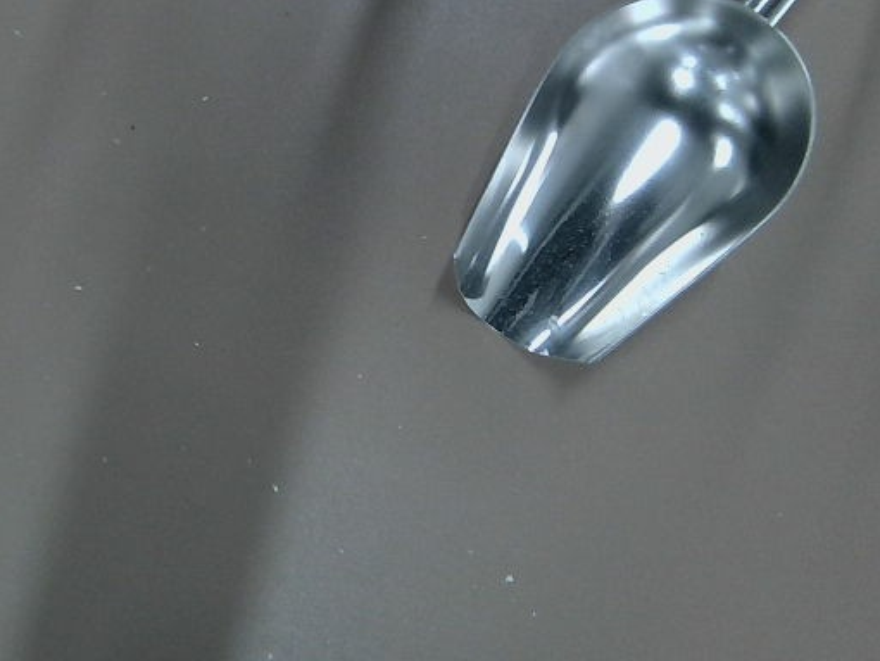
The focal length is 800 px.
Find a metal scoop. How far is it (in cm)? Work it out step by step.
Location: (641, 176)
Edge pixels: (620, 7), (784, 199)
Size in pixels = sqrt((784 - 620)^2 + (199 - 7)^2) = 253 px
Physical size: about 9.3 cm
Distance = focal length * physical size / size in pixels = 800 * 9.3 / 253 = 29.4 cm
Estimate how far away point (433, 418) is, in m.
0.331
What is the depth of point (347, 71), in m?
0.336
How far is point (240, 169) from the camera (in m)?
0.336
